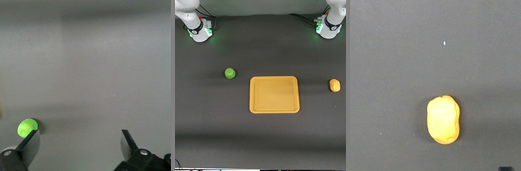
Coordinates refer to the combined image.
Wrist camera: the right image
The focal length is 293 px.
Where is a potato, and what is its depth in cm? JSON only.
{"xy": [443, 119], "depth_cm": 54.3}
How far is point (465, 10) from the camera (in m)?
0.54
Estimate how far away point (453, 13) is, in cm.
54.2
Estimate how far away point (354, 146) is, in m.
0.60
